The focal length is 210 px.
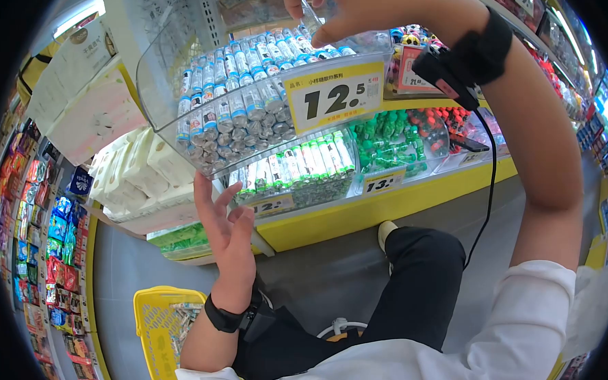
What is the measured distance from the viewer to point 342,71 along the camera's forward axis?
164 mm

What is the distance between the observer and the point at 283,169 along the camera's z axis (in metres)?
0.408

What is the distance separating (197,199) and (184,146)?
0.068 meters

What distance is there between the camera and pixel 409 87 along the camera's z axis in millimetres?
231

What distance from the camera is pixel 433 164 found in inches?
19.79

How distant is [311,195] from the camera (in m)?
0.438

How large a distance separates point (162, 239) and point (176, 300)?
234 millimetres

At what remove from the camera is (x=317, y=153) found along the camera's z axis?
401 millimetres

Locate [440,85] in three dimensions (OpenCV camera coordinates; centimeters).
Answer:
(12.0, -9.6, 14.1)

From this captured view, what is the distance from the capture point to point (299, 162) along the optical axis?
0.392 m

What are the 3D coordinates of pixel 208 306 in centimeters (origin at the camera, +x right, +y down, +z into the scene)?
(-13.6, 16.0, 23.7)

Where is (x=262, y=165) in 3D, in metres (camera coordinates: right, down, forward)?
(-0.077, -0.045, 0.382)

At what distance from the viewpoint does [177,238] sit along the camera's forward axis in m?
0.550

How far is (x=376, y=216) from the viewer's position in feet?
2.554
